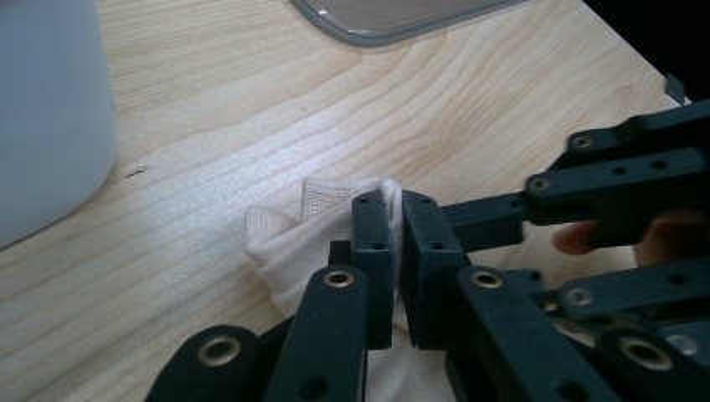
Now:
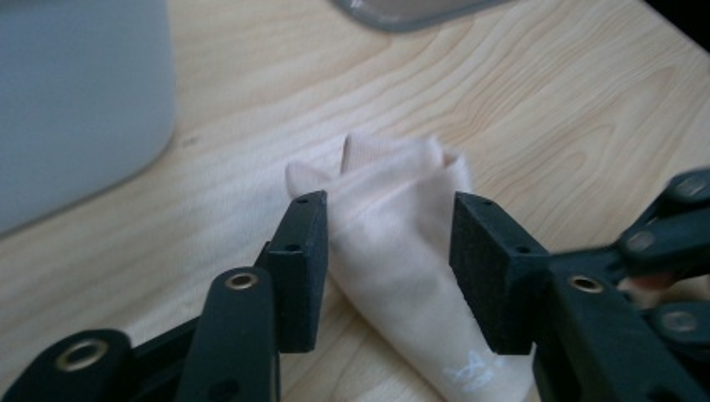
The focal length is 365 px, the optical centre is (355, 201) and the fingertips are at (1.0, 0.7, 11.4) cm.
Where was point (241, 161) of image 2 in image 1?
[197, 194]
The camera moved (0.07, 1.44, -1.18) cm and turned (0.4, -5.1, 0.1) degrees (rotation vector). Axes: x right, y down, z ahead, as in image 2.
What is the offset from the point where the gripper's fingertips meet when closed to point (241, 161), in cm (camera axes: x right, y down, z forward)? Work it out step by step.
In image 1: (197, 194)
Lens distortion: small
Corrected for the turn = (197, 194) rotated by (-0.4, 5.1, -0.1) degrees = (234, 197)
Shift in y = 197 - 161 = 36 px
Pixels from centre = 197 - 201 = -4 px
Depth = (focal length × move down - pixels from centre × move ahead) / shift = (365 × 1.44 - (-4) × (-1.18)) / 36 = (525.6 - 4.72) / 36 = 520.88 / 36 = 14.5 cm
Right of the camera = (x - centre x) × depth / focal length = (241 - 355) × 14.5 / 365 = -4.5 cm
Down from the camera = (y - centre y) × depth / focal length = (161 - 201) × 14.5 / 365 = -1.6 cm
From the fingertips = (right, down, depth) - fingertips = (-4.5, -1.6, 14.5) - (1.0, 0.7, 11.4) = (-5.5, -2.3, 3.1) cm
Between the fingers? no
